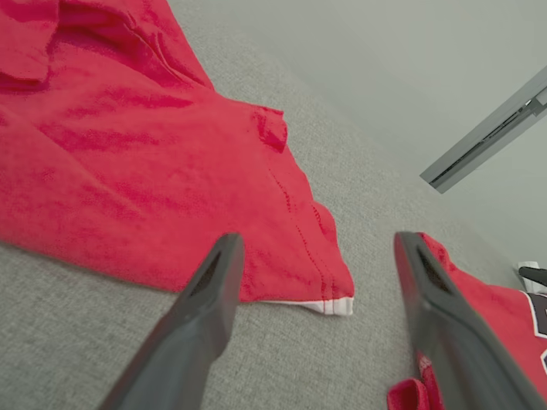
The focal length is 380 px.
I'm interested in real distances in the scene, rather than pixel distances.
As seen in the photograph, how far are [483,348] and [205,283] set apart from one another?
6.1cm

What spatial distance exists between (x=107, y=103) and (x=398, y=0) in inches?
22.05

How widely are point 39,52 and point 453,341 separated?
185mm

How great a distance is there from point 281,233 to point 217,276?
97 millimetres

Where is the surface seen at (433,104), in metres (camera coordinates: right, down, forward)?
(0.289, -0.183, 0.651)

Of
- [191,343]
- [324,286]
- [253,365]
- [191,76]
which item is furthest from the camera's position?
[191,76]

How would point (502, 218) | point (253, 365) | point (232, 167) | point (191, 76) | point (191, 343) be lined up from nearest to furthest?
point (191, 343) < point (253, 365) < point (232, 167) < point (191, 76) < point (502, 218)

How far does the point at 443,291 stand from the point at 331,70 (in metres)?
0.655

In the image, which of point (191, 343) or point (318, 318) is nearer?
point (191, 343)

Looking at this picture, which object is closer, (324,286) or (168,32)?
(324,286)

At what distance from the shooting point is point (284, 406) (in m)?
0.147

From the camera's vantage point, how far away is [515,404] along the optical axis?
53 mm

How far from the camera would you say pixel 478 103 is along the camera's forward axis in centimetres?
62.6

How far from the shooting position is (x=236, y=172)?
19.8 centimetres

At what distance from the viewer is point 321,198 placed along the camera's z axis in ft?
0.797

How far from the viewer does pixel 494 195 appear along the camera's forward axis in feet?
2.305

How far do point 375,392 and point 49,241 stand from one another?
5.88 inches

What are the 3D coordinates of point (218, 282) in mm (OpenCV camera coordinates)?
(-12, 18, 88)

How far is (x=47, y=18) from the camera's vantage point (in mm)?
178

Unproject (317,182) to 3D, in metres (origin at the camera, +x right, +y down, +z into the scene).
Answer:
(0.030, -0.015, 0.255)

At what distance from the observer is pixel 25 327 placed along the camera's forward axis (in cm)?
12.3

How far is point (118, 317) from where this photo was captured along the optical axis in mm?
139

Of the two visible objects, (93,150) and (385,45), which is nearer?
(93,150)
